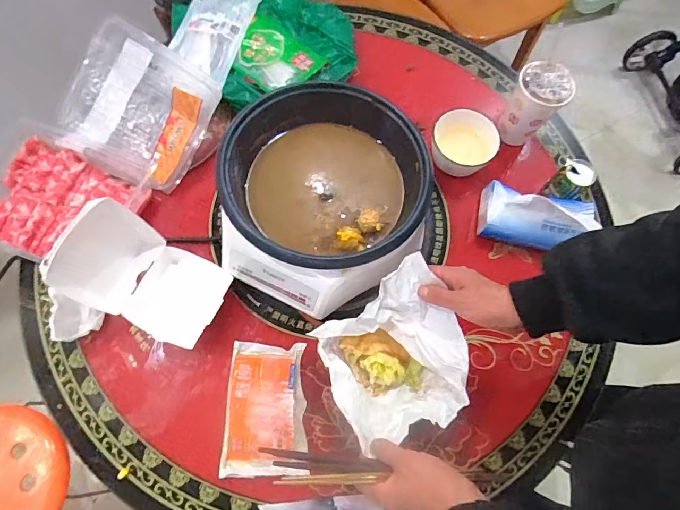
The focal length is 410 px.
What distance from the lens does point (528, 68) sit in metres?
0.63

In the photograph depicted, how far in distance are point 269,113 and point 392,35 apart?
1.155 feet

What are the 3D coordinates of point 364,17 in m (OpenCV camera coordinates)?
(0.046, -0.456, 0.792)

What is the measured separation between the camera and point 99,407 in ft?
1.82

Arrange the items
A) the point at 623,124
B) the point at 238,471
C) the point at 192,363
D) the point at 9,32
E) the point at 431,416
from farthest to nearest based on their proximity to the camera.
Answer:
the point at 623,124
the point at 9,32
the point at 192,363
the point at 238,471
the point at 431,416

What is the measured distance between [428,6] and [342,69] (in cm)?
64.5

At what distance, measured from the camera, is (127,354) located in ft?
1.90

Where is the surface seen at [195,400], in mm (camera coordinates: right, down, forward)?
(-201, 202, 574)

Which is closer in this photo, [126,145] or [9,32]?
[126,145]

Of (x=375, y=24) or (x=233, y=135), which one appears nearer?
(x=233, y=135)

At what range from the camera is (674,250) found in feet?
1.13

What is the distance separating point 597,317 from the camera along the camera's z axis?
39.6cm

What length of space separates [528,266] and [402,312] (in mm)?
258

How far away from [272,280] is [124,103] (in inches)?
14.89

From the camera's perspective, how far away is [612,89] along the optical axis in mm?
1463

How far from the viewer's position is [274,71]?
677 millimetres

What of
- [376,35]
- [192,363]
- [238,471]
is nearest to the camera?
[238,471]

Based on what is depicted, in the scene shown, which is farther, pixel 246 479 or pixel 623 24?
pixel 623 24

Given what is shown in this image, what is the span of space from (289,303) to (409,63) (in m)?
0.51

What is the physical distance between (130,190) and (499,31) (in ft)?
3.50

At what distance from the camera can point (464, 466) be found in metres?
0.55

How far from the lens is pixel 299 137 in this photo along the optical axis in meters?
0.64

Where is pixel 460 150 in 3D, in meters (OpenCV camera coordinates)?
(0.194, -0.168, 0.666)
